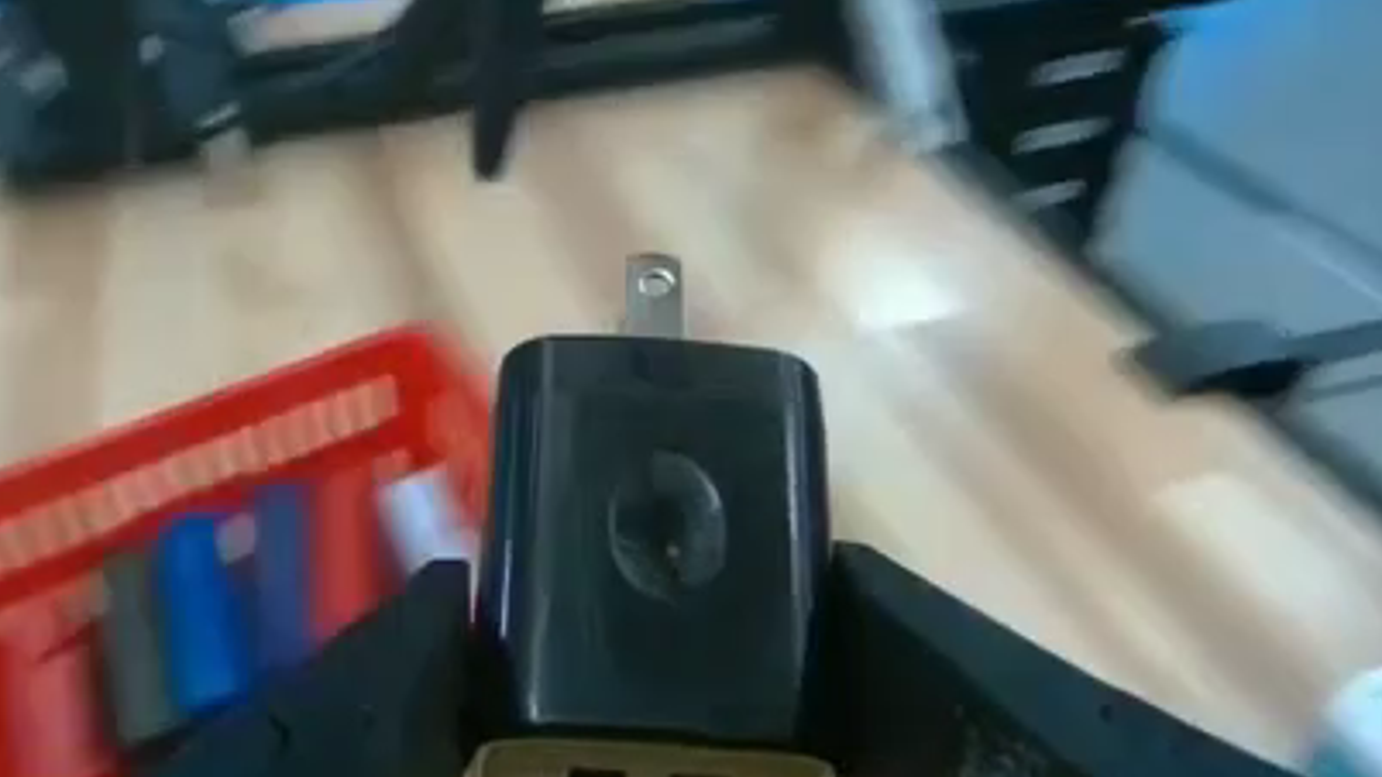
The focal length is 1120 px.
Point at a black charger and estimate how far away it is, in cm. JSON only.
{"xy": [654, 555], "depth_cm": 9.6}
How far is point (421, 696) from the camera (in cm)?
7.7
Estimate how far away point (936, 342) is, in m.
0.40
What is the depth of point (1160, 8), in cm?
63.5
